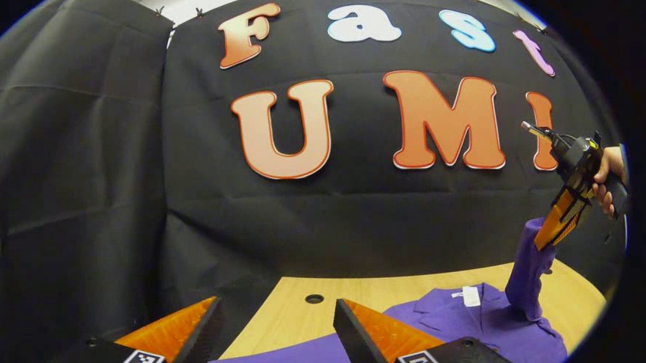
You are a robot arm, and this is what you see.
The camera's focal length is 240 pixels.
Operator: which one closer to camera, point [408, 63] or point [78, 175]?
Robot: Pretty sure it's point [78, 175].
Operator: What's the distance to point [336, 253] from the camera position in m?
Robot: That's 0.746 m.
Operator: Tell me the distance between the camera and point [414, 132]. [m]
Robot: Somewhere near 0.626 m.
Operator: Would you say point [447, 248] sits under 2 m away from the camera? True or false?
Robot: true
Operator: What's the distance to point [117, 320] from the camera position in m?
Robot: 0.376 m from the camera.
Operator: If I'm looking through this camera, how far away is point [376, 266] in m?
Robot: I'd estimate 0.743 m.
